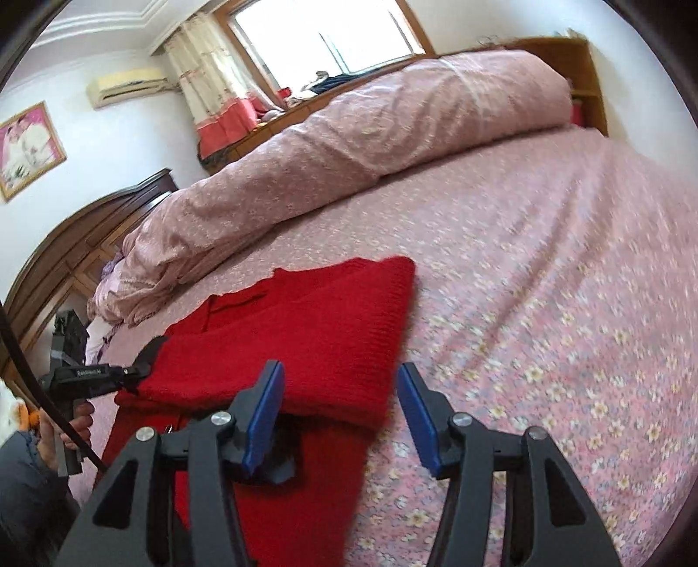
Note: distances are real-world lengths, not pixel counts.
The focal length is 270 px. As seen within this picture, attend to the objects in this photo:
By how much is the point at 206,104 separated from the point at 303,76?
97.5 centimetres

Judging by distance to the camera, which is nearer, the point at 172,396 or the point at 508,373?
the point at 508,373

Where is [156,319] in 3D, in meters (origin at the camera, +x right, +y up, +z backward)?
(-0.454, -0.052, -0.561)

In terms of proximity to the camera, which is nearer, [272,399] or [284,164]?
[272,399]

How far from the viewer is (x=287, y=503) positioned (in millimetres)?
127

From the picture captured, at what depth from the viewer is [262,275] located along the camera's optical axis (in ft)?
1.338

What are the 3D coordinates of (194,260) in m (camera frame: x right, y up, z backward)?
(-0.315, 0.084, -0.526)

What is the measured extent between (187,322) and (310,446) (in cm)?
36.1

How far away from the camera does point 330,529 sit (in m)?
0.106

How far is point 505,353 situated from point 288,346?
159 mm

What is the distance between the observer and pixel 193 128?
2017 mm

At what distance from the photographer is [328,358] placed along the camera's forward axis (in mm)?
176

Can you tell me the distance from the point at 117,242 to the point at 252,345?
5.560 feet

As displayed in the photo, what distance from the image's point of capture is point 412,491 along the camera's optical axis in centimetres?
11.4

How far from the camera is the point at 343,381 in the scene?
15.9cm

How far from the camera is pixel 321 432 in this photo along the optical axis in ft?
0.501

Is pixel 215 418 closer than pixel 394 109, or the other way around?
pixel 215 418

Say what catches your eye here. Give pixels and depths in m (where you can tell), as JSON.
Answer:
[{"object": "dark wooden headboard", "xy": [66, 253]}, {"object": "sweater", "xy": [306, 345], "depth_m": 0.197}, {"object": "bed", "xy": [545, 271], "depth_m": 0.165}]
